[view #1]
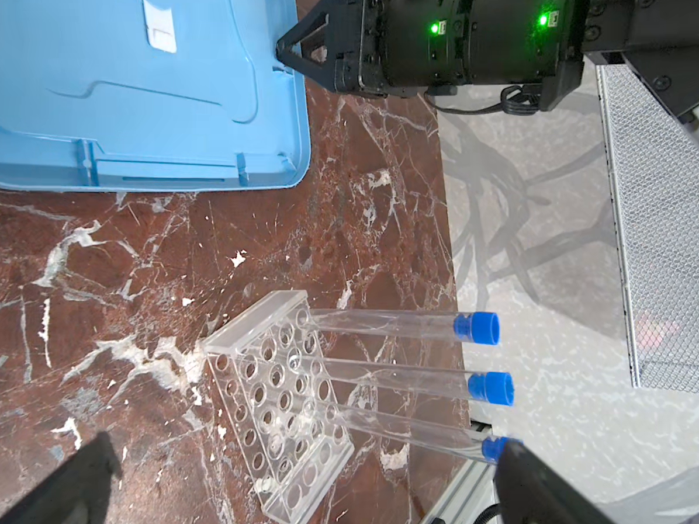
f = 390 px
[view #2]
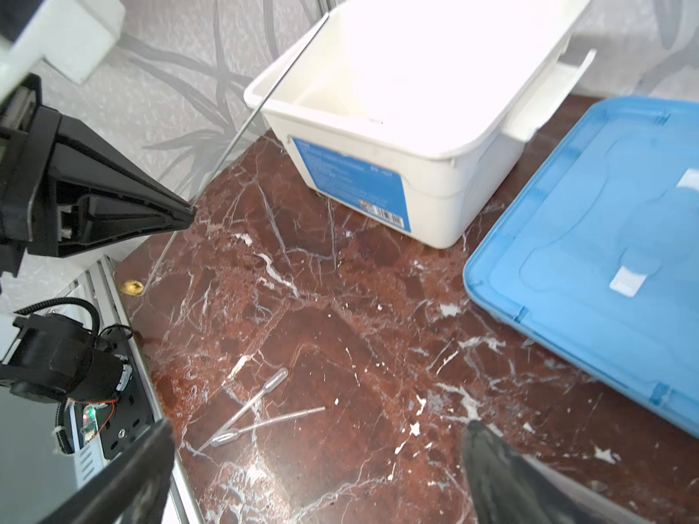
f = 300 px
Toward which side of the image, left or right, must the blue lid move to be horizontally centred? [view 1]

right

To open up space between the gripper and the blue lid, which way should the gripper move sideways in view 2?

left

